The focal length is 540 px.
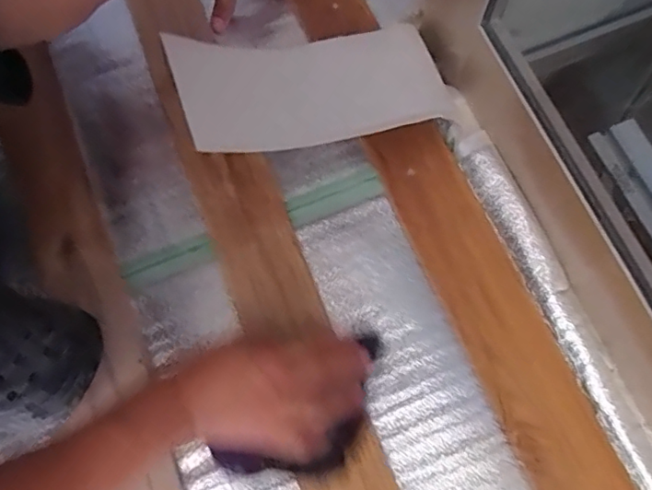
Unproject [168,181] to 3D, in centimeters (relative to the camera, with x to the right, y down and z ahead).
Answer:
(-17.2, -6.9, 59.4)

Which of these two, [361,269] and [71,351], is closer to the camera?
[71,351]

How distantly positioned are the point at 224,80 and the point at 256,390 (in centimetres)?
29.0

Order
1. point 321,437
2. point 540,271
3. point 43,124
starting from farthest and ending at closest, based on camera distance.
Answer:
point 43,124, point 540,271, point 321,437

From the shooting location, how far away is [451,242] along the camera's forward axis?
1.867 feet

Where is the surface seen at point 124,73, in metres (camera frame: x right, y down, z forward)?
(-0.236, -0.201, 0.633)

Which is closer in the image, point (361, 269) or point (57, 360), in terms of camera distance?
point (57, 360)

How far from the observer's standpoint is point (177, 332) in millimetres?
547

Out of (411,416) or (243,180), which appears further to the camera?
(243,180)

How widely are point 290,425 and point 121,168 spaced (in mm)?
338

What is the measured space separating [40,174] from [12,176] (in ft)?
0.092

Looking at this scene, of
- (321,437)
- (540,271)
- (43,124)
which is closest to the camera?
(321,437)

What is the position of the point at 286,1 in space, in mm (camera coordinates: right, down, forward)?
(-48, -298, 662)

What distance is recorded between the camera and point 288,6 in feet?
2.167

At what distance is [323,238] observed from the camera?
1.887 ft

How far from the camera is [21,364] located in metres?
0.484

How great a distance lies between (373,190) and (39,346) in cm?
36.1

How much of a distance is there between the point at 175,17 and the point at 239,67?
173mm

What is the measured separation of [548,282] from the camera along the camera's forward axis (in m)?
0.541

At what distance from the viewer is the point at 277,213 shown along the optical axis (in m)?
0.581

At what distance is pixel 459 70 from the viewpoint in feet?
1.953

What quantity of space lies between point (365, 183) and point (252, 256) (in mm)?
146

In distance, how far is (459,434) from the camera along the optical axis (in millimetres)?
514
